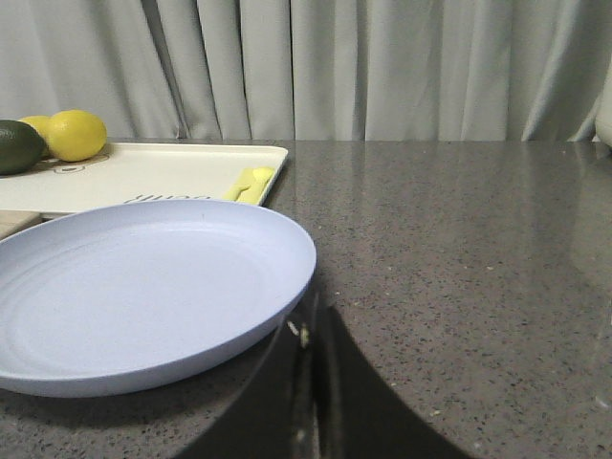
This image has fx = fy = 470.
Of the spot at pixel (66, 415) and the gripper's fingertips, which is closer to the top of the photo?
The gripper's fingertips
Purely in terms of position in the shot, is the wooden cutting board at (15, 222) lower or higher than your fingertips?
Higher
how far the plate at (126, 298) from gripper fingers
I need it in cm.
Approximately 23.3cm
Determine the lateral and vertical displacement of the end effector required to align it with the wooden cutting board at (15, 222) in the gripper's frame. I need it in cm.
Left: 25.7cm, down: 7.8cm
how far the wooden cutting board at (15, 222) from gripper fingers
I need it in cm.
Approximately 39.4cm
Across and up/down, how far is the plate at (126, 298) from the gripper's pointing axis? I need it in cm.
Left: 12.2cm, down: 9.0cm
